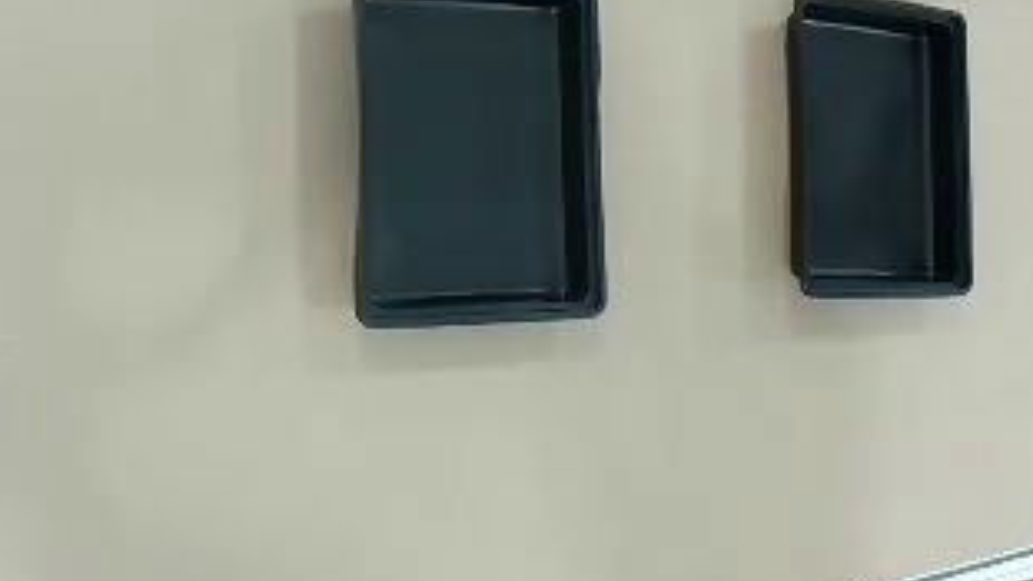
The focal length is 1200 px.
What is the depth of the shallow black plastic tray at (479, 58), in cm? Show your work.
Physical span ≈ 12.7 cm
Opposite edges: (365, 144), (597, 142)
Span in the image = √((597 - 365)² + (144 - 142)²) = 232 px
Distance = focal length × physical span / span in the image = 1200 × 12.7 / 232 = 65.7 cm
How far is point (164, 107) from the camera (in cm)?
58.5
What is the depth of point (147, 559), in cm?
58.5
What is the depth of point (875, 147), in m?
0.763
